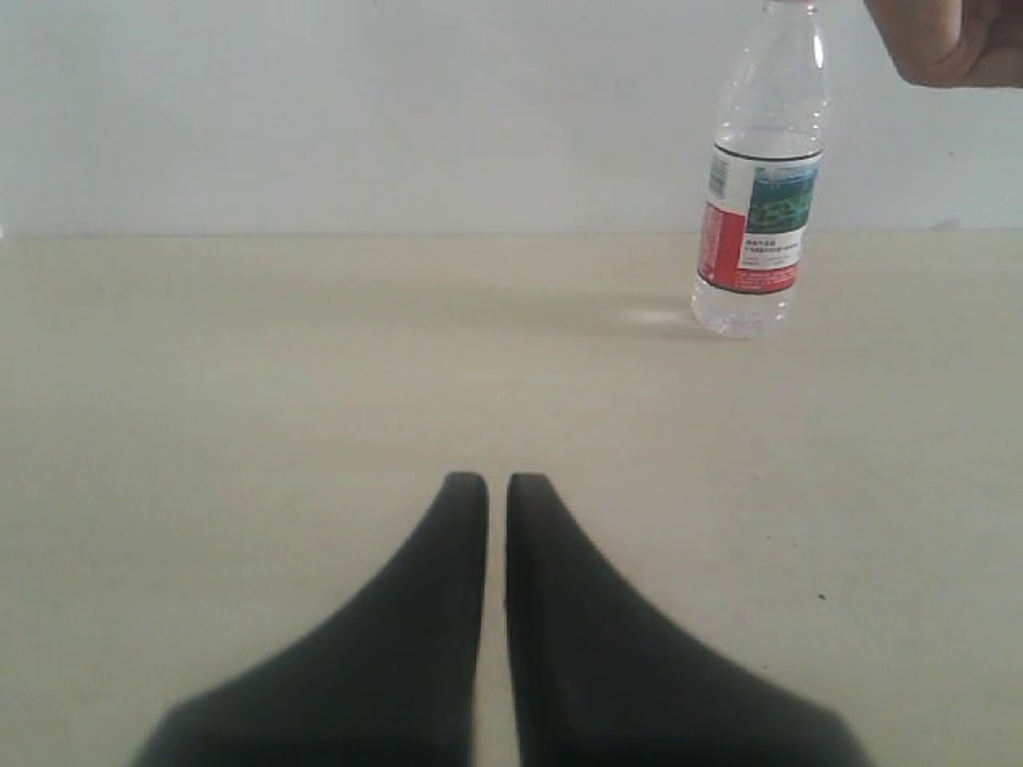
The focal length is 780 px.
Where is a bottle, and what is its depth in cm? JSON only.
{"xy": [769, 143], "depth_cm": 46.5}
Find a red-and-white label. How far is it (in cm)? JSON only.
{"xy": [761, 198], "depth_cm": 47.6}
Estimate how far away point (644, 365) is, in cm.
50.4
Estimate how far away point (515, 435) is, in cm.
44.3
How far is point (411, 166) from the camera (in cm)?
64.3
